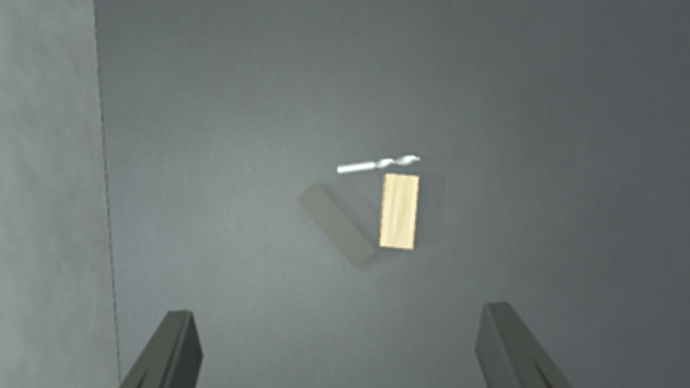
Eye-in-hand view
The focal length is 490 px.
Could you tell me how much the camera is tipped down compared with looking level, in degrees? 84
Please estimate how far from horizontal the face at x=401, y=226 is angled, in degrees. 0
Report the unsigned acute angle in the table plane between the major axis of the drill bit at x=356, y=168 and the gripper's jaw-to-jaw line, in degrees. 6
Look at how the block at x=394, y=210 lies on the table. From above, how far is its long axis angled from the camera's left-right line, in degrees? 85
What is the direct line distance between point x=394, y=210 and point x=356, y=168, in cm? 4
